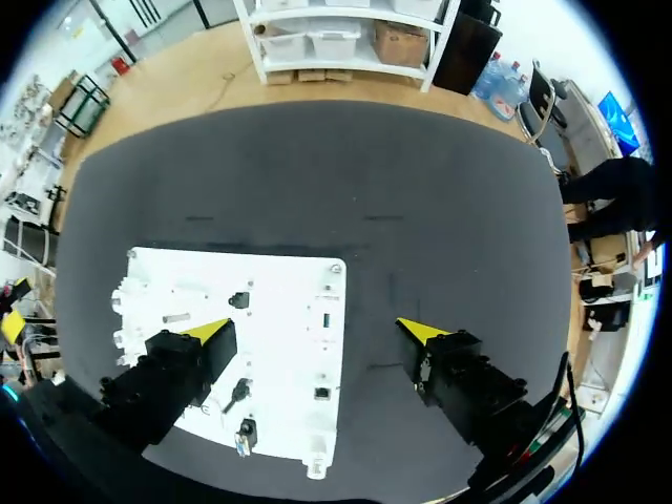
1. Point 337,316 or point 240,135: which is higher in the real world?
Point 337,316.
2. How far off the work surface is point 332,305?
0.03 m.
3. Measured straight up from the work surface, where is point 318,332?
0.03 m.
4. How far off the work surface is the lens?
0.23 m.
